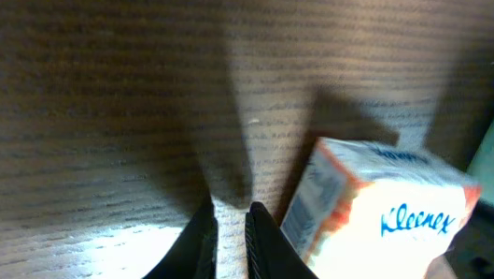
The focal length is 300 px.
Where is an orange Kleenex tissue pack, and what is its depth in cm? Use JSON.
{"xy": [382, 204], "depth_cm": 7.4}
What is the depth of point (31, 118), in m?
0.06
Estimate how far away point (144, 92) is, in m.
0.07
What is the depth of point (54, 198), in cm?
7.3
